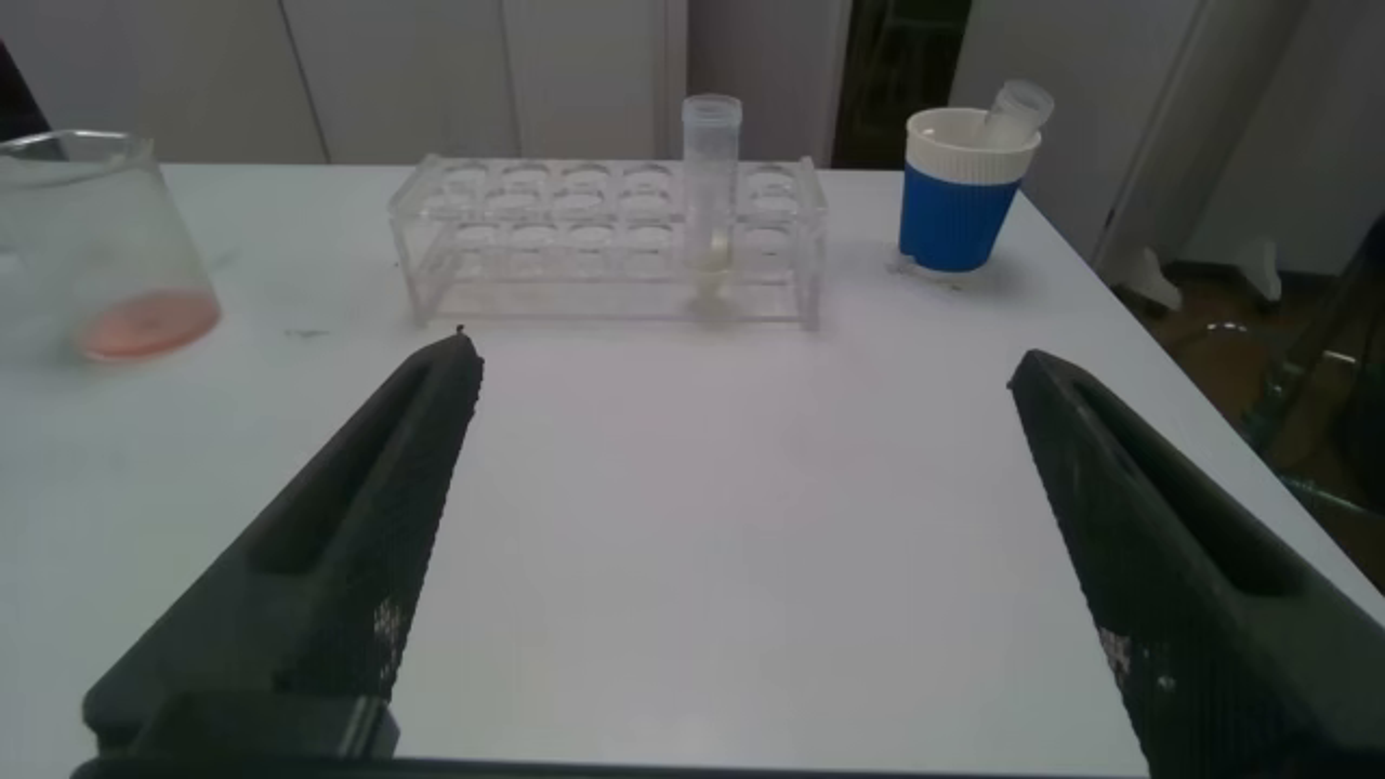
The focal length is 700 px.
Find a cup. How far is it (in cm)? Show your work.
Position in the image: (964, 176)
Edge pixels: (963, 271), (975, 109)
Apparent size = sqrt((975 - 963)**2 + (271 - 109)**2) = 162 px
Physical size ~ 10.3 cm
Depth = focal length * physical size / apparent size = 700 * 10.3 / 162 = 44.5 cm
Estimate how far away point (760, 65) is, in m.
1.188
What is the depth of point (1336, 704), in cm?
6.3
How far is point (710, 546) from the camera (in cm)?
29.3
